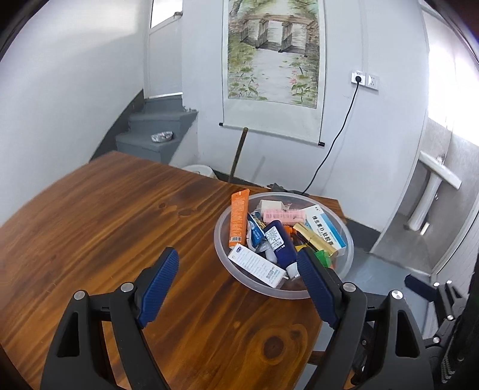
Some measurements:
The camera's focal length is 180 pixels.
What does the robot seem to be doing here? Reaching toward a bin of mixed items
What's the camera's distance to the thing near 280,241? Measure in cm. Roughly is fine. roughly 23 cm
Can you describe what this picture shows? Dark gripper jaws with blue pads face a round grey container full of small packaged items on a wooden table, with white walls, a hanging picture and dark steps behind.
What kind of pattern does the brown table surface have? Streaky wood grain
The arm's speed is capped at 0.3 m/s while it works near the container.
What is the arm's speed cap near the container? 0.3 m/s
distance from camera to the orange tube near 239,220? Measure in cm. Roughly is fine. roughly 29 cm
